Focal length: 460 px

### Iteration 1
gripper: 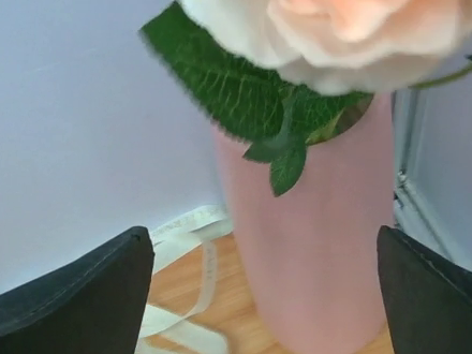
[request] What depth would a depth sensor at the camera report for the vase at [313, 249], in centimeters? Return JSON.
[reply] {"estimate_cm": 26.4}
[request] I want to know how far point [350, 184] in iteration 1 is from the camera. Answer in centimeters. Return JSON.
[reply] {"estimate_cm": 22.4}

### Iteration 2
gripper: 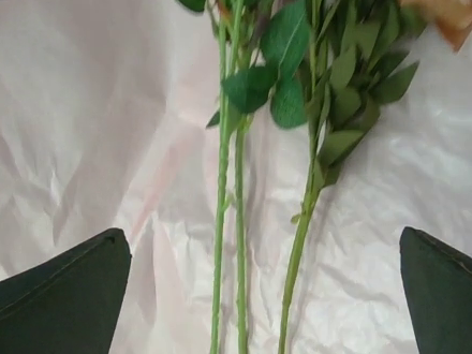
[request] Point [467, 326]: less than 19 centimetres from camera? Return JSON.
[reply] {"estimate": true}
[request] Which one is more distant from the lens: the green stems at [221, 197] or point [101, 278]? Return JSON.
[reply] {"estimate": "green stems at [221, 197]"}
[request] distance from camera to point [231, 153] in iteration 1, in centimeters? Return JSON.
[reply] {"estimate_cm": 22.8}
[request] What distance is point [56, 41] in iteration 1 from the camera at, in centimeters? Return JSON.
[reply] {"estimate_cm": 32.2}
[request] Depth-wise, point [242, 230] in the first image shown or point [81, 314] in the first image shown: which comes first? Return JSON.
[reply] {"estimate": "point [81, 314] in the first image shown"}
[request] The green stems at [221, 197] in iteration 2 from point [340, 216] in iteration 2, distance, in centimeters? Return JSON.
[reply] {"estimate_cm": 7.9}
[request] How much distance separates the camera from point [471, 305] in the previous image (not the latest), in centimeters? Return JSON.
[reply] {"estimate_cm": 8.0}
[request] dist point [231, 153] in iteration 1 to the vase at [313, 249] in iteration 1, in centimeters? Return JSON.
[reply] {"estimate_cm": 8.0}
